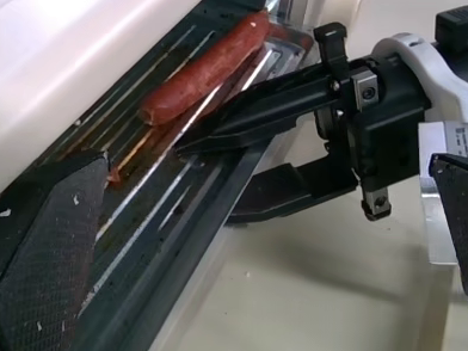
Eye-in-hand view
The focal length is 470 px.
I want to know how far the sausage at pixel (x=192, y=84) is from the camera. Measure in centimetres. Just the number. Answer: 22.3
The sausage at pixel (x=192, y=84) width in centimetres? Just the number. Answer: 1.6
